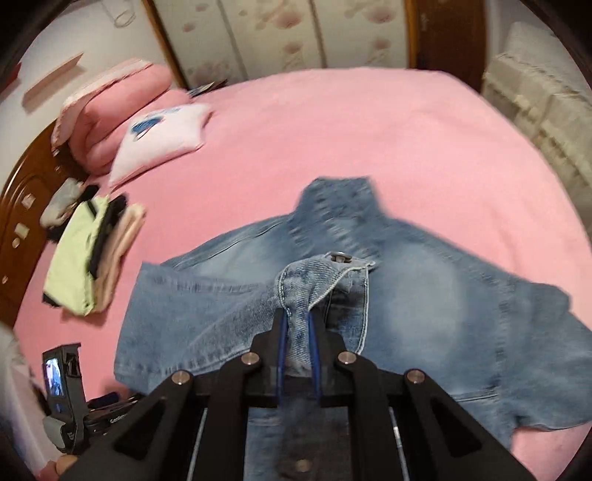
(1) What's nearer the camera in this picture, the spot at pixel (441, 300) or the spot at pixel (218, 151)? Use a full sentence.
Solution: Of the spot at pixel (218, 151) and the spot at pixel (441, 300), the one nearer the lens is the spot at pixel (441, 300).
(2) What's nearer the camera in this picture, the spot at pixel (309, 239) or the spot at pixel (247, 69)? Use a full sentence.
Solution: Of the spot at pixel (247, 69) and the spot at pixel (309, 239), the one nearer the lens is the spot at pixel (309, 239).
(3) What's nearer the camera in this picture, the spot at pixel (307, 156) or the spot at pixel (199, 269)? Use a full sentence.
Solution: Of the spot at pixel (199, 269) and the spot at pixel (307, 156), the one nearer the lens is the spot at pixel (199, 269).
